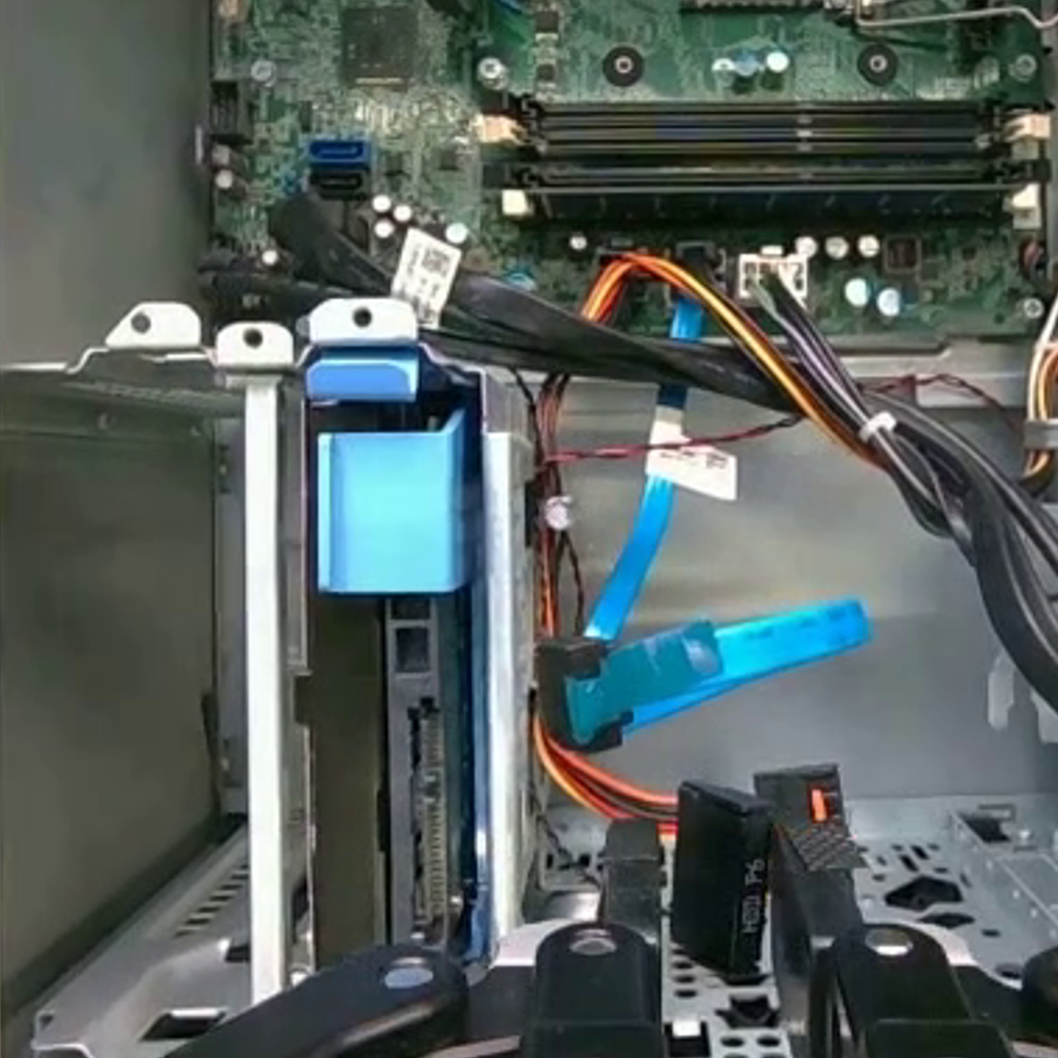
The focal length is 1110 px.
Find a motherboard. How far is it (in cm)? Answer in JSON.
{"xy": [534, 1], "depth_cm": 32.4}
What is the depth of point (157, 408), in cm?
28.2
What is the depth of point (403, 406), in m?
0.186
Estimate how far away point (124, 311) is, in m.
0.258
